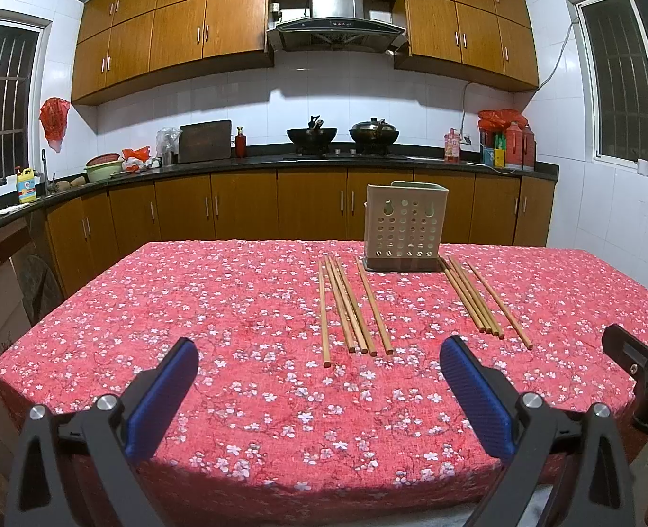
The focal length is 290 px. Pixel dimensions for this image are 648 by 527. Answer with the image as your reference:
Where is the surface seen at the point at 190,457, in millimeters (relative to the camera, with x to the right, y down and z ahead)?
(-98, 145, 164)

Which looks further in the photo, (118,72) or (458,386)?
(118,72)

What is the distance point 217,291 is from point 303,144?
1453mm

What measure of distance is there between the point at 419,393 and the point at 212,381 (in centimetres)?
19.0

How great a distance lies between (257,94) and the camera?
1815 mm

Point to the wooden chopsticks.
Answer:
(349,306)

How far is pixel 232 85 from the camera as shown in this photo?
1.774 m

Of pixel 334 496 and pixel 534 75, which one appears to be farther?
pixel 534 75

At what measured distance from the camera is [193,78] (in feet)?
5.651

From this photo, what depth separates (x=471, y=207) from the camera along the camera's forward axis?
160.5cm

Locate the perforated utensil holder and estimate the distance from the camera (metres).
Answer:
[404,228], 0.455 metres

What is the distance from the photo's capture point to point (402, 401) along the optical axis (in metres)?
0.225

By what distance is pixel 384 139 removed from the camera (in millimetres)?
1649

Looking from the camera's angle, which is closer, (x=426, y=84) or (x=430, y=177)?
(x=430, y=177)

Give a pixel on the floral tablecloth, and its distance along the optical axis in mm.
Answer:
[226, 320], 341 mm

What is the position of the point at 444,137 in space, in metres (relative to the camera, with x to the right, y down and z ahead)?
(0.931, -0.968, 1.966)

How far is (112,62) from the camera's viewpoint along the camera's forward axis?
128.1 centimetres

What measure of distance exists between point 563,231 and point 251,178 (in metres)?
2.093

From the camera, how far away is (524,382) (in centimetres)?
22.5

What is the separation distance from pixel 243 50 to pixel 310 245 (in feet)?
5.096
